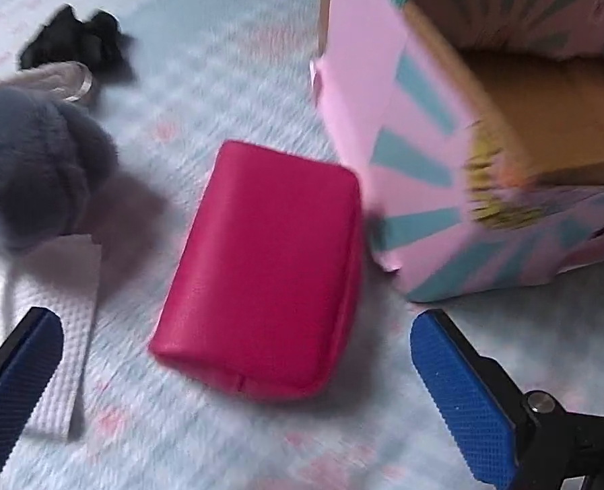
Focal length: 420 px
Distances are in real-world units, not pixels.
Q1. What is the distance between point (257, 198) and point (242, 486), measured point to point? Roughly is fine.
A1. around 12cm

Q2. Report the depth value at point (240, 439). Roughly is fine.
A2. around 16cm

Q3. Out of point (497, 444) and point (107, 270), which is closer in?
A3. point (497, 444)

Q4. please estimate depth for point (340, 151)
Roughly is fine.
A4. around 22cm

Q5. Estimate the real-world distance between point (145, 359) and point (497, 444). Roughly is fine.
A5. around 14cm

